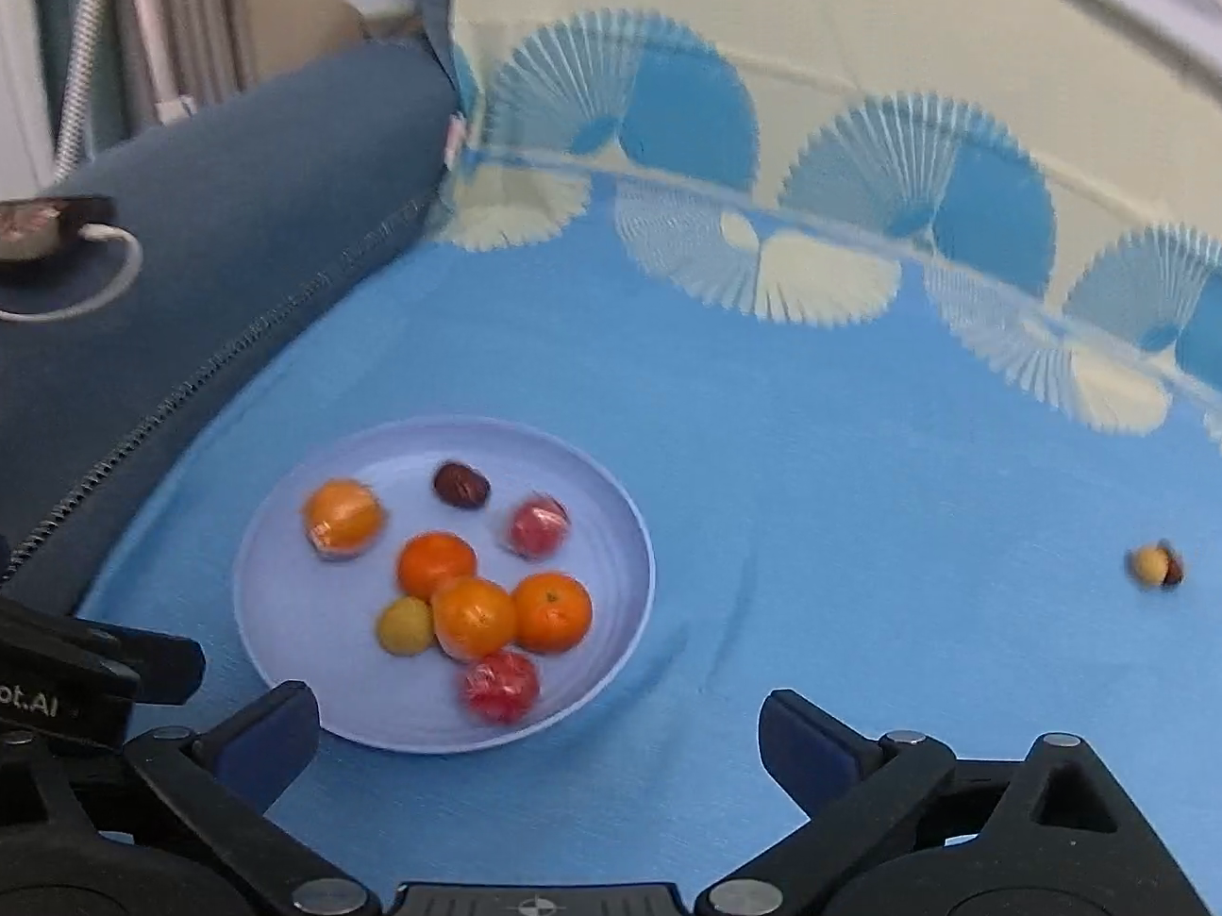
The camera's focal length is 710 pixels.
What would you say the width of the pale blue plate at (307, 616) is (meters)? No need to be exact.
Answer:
about 0.20 m
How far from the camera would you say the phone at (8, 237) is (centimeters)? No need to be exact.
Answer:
about 28 cm
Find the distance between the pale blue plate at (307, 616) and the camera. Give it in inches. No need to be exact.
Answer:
about 13 in
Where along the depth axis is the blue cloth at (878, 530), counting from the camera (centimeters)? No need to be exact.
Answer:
about 37 cm
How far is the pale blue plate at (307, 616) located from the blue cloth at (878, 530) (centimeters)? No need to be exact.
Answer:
about 31 cm
